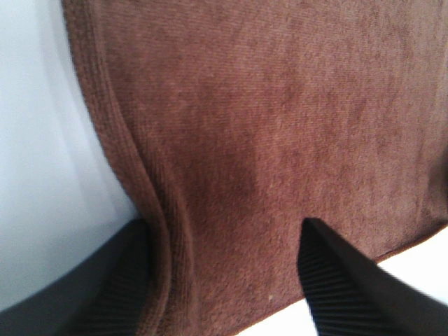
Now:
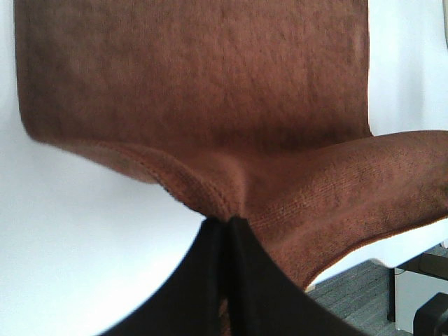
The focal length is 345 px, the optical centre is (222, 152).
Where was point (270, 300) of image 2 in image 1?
on the gripper
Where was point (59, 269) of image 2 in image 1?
out of view
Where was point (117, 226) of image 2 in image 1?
out of view
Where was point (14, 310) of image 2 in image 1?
out of view
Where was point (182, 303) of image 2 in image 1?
on the gripper
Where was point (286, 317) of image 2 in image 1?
on the gripper
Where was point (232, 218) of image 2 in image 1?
on the gripper
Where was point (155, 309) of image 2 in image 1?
on the gripper
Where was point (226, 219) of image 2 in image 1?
on the gripper
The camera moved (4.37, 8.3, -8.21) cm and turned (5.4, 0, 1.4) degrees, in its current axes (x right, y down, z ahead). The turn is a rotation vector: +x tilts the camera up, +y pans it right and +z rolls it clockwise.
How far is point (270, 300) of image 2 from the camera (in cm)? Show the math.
Match in image 1: it moves with the camera, so can't triangulate
Depth ≈ 7.1 cm
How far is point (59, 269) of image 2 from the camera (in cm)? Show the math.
Match in image 1: out of view, so can't triangulate
Depth ≈ 18.7 cm
